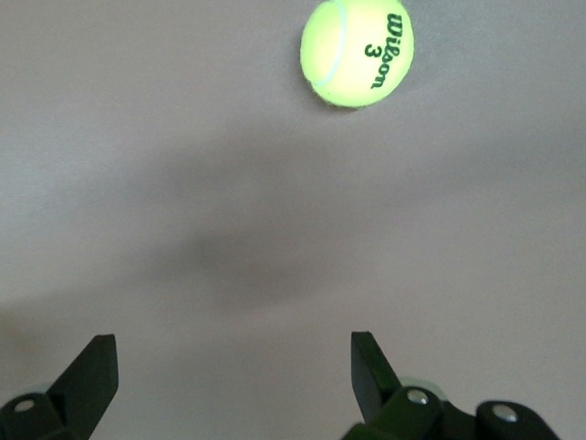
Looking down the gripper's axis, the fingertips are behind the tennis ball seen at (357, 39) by 6.7 cm.
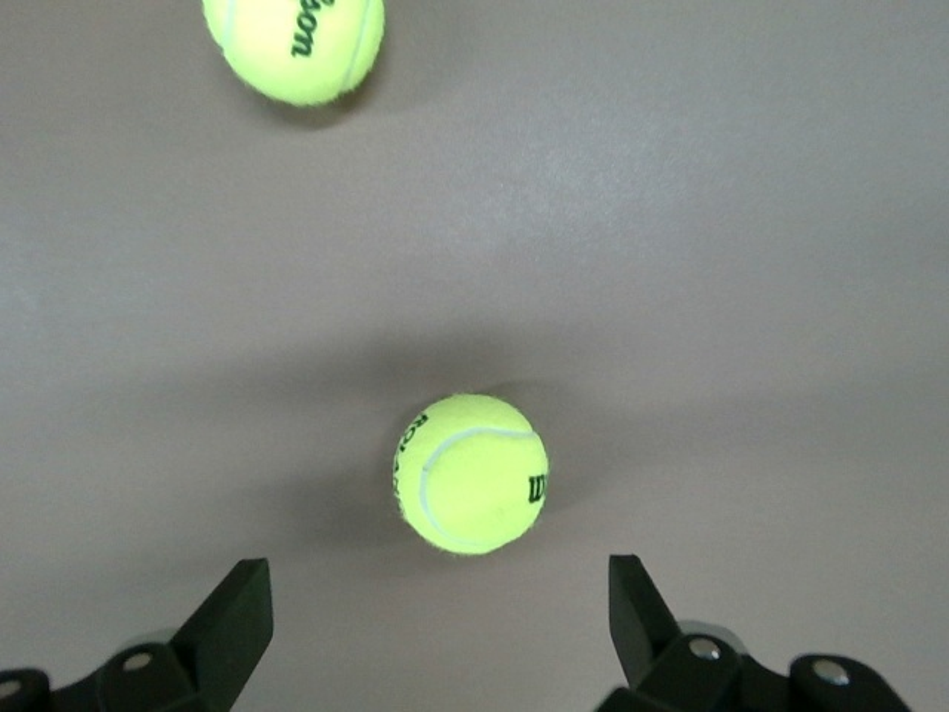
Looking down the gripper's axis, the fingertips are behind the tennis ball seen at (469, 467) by 6.5 cm.
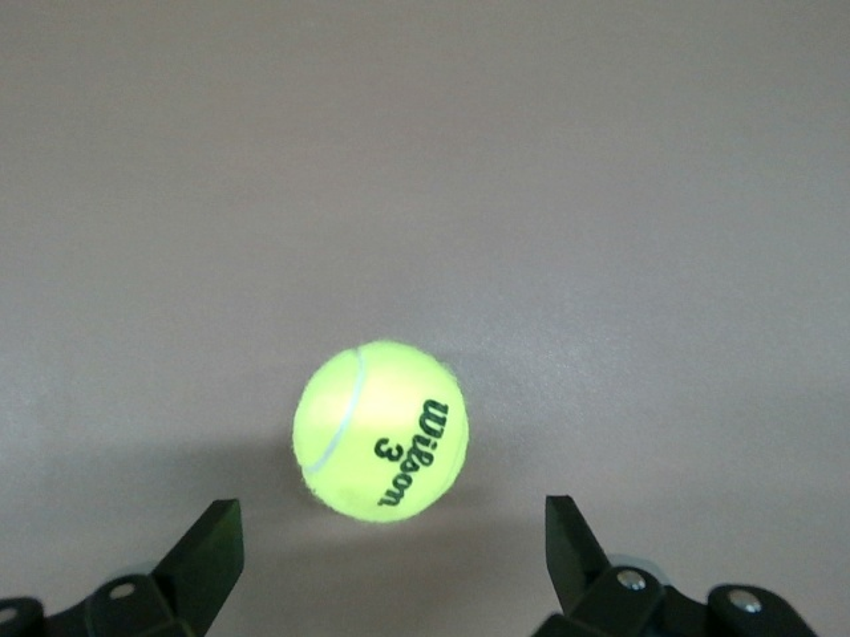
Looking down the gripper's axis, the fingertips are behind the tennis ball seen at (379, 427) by 1.2 cm.
